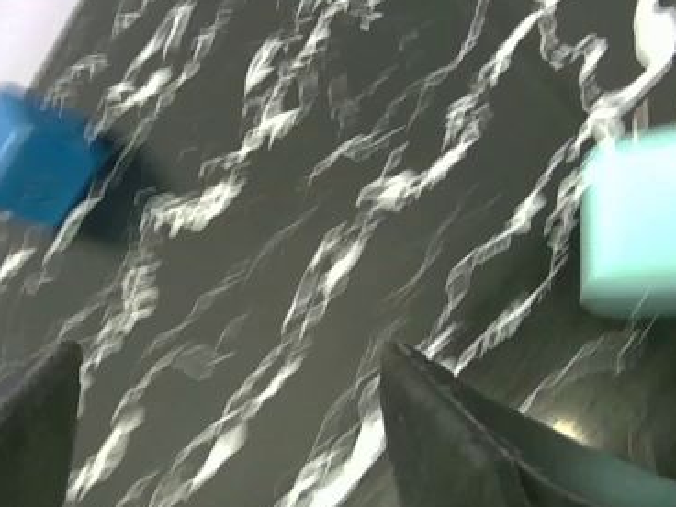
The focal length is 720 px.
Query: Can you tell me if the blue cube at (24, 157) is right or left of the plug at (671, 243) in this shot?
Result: left
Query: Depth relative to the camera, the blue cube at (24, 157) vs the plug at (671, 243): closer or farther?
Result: farther
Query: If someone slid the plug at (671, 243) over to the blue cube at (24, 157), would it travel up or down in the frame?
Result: up
